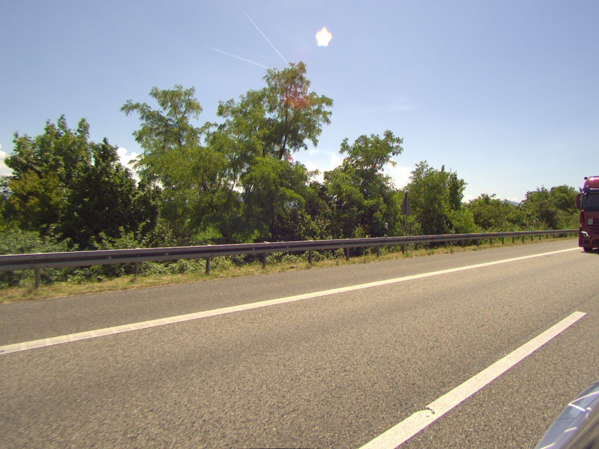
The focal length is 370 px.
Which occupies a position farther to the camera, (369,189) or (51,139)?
(369,189)

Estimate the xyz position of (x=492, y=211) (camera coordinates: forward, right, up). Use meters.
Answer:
(33.85, 17.14, 1.14)

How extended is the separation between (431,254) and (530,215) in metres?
33.5

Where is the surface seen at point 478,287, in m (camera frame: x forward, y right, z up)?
(8.42, 3.94, -1.34)

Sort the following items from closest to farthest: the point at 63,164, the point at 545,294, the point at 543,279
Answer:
the point at 545,294, the point at 543,279, the point at 63,164

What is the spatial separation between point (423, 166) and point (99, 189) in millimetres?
19362

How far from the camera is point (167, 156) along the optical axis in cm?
1511

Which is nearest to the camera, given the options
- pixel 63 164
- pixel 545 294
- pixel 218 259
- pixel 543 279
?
pixel 545 294

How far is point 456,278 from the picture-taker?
9.75 meters

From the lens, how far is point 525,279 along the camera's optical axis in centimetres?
969

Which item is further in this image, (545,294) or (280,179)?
(280,179)

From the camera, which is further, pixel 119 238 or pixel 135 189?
pixel 135 189

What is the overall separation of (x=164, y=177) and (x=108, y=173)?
6087 mm

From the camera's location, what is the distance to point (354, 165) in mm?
22609

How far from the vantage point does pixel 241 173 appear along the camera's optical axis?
52.7 ft

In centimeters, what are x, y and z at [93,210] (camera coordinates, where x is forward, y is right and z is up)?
(1102, -628, 41)

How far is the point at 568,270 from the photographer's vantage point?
11.6 meters

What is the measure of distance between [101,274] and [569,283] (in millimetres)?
11964

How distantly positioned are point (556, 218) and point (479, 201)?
11740 millimetres

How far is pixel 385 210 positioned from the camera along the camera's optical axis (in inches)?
774

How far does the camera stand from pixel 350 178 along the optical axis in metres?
20.7

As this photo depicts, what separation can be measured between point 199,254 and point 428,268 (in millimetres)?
6915

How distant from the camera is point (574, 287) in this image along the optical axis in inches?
336
